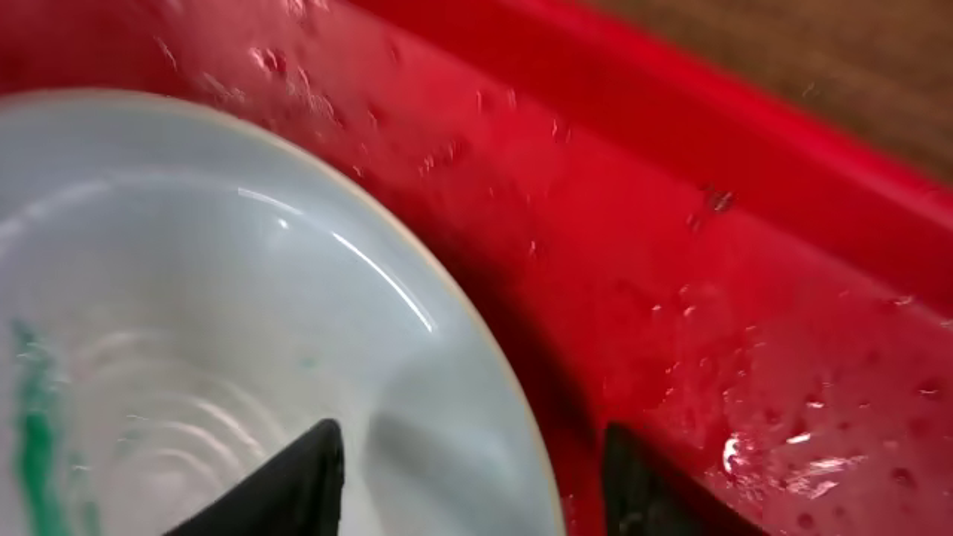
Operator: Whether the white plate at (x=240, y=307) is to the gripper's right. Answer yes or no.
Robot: no
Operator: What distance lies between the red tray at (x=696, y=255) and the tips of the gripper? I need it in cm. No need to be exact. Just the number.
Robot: 6
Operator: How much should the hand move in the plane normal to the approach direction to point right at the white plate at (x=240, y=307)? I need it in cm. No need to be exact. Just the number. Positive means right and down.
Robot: (-5, -2)
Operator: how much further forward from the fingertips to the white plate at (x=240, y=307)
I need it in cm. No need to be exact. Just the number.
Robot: 2
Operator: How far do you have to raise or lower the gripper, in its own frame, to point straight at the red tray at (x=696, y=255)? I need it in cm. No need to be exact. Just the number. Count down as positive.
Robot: -3
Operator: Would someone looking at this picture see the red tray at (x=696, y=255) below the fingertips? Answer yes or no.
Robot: no
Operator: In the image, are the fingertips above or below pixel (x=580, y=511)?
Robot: above
